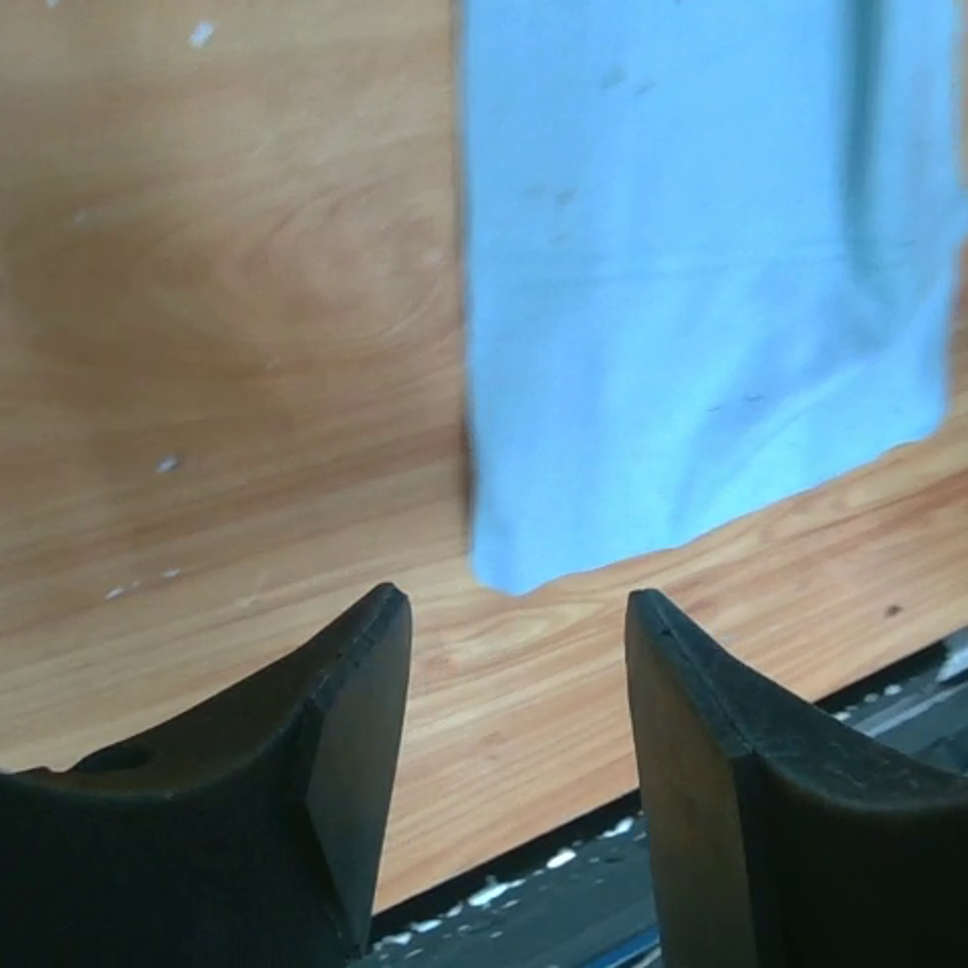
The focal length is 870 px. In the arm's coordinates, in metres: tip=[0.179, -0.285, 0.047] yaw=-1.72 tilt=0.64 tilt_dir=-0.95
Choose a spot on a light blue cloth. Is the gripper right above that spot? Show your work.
Light blue cloth: pixel (720, 202)
Where the gripper would land: (435, 516)
Gap right in the picture ≈ 0.062 m
Gap up in the picture ≈ 0.060 m
Picture right, in the arm's axes = (cos(yaw), sin(yaw)) = (cos(-1.72), sin(-1.72)) = (-0.149, -0.989)
Picture up, in the arm's axes = (-sin(yaw), cos(yaw)) = (0.989, -0.149)
Move = gap right * picture right + gap up * picture up = 0.062 * (-0.149, -0.989) + 0.060 * (0.989, -0.149) = (0.050, -0.070) m
Goal = tip + move = (0.179, -0.285) + (0.050, -0.070) = (0.229, -0.355) m
Distance to move = sqrt(0.050^2 + (-0.070)^2) = 0.086 m
Lined up (within 0.02 m)? 0.086 >= 0.02, so no
